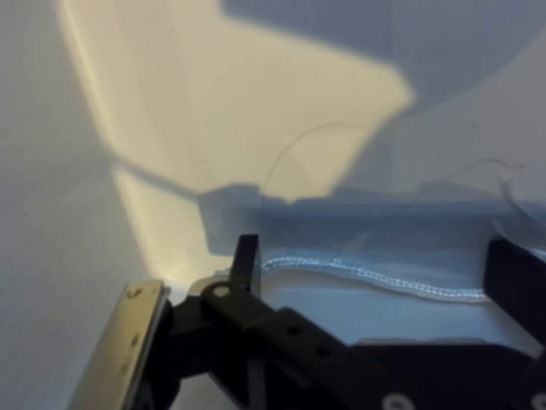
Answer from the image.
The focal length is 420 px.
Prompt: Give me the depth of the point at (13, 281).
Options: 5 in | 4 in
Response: 5 in

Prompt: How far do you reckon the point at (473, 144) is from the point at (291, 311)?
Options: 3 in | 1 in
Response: 3 in

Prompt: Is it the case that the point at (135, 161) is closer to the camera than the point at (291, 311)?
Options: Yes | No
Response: No

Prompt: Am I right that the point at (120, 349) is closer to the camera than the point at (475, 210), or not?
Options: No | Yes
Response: Yes

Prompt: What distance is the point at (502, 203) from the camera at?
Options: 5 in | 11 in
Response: 5 in

